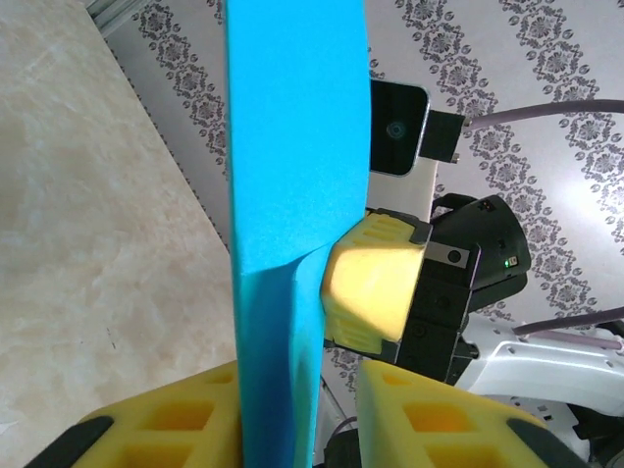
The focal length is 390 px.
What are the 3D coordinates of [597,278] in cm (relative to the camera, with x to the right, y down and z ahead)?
(47.9, 7.4, 64.9)

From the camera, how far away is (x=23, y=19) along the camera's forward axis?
47.0 cm

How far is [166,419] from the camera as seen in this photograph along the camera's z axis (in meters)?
0.070

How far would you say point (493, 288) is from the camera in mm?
267

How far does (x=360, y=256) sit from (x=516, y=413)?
0.059 meters

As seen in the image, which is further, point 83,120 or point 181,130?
point 181,130

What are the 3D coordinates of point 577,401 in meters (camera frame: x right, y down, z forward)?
(0.228, 0.144, 0.331)

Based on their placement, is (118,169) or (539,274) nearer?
(118,169)

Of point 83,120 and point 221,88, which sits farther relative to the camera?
point 221,88

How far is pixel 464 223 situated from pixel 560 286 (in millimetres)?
530

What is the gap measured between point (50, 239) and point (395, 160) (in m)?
0.328

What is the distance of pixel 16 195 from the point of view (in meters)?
0.338

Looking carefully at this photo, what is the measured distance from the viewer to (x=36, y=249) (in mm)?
332

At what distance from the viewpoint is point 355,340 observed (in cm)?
14.2

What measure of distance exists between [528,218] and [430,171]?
53.5 cm

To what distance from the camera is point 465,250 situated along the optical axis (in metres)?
0.195

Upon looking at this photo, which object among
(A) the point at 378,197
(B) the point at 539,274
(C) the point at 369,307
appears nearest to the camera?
(C) the point at 369,307

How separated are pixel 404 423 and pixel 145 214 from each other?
504mm

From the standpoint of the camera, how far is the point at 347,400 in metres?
0.767

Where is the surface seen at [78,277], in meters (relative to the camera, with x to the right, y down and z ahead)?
(-0.220, 0.041, 0.358)

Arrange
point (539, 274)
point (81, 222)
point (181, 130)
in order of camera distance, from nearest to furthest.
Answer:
point (81, 222) < point (539, 274) < point (181, 130)

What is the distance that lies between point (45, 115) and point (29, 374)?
292 millimetres

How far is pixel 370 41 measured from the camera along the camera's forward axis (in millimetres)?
640
